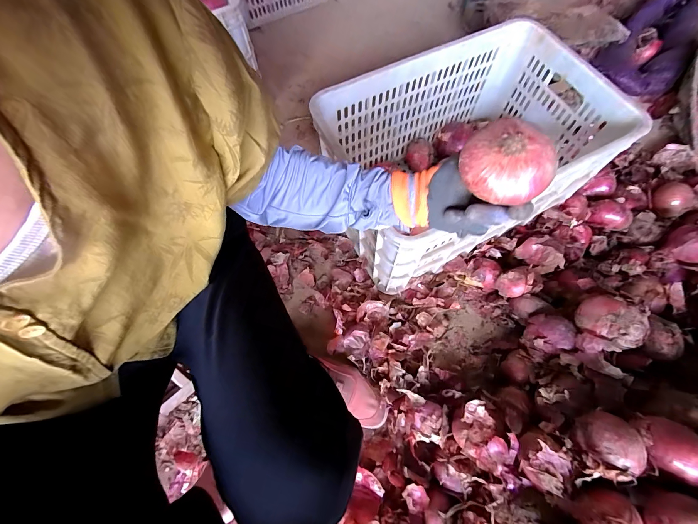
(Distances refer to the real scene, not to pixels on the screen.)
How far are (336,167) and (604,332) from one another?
53.9cm

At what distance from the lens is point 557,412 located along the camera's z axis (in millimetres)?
508

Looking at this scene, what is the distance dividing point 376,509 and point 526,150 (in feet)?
2.04

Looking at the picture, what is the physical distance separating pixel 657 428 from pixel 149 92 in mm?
684

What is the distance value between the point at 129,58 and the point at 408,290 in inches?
25.17

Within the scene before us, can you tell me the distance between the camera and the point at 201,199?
0.26 m

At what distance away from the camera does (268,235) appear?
0.80m

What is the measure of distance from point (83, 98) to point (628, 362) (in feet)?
2.50

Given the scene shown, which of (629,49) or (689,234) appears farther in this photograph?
(629,49)

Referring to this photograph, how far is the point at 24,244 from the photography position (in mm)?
176

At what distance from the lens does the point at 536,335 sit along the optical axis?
585 mm

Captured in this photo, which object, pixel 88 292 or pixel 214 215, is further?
pixel 214 215

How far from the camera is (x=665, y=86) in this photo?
878mm

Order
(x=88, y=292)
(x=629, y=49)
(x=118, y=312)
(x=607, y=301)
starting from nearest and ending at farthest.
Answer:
(x=88, y=292), (x=118, y=312), (x=607, y=301), (x=629, y=49)

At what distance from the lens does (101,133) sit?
167 mm

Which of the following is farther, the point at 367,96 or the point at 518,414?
the point at 367,96

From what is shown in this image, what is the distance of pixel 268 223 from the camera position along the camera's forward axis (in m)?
0.41

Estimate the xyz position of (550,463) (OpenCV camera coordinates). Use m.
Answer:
(0.298, 0.299, 0.455)

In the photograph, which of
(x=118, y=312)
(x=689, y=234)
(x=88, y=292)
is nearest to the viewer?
(x=88, y=292)

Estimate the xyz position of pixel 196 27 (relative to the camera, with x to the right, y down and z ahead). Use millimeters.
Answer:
(-87, -134, 175)

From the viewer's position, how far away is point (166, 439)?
622 mm

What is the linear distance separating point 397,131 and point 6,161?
72.9cm

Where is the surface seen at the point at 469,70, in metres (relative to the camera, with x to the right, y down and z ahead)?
(0.275, -0.438, 0.700)
